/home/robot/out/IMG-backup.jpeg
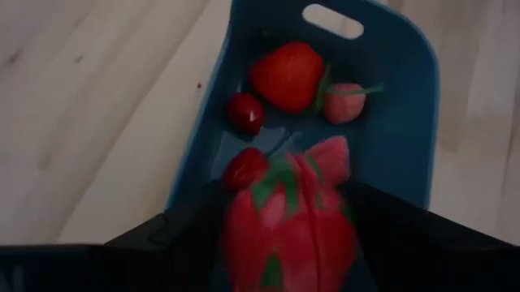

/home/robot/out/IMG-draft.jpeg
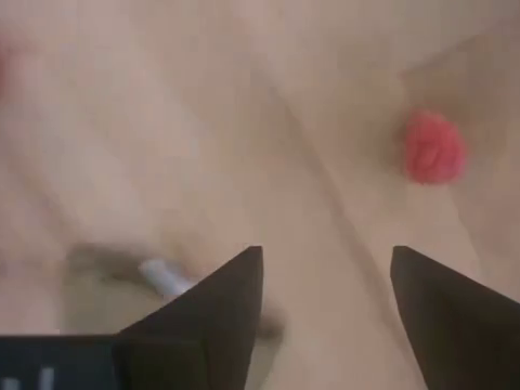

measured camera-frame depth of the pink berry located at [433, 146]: 14.5 centimetres
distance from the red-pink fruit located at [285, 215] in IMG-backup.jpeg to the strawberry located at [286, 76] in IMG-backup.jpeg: 7.9 centimetres
